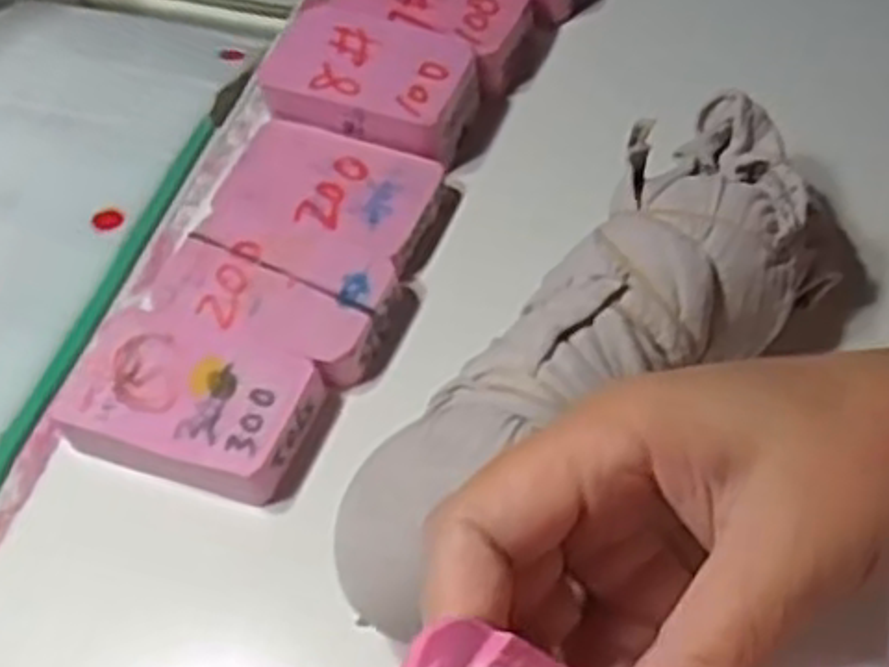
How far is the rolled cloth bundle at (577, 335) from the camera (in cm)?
32.7
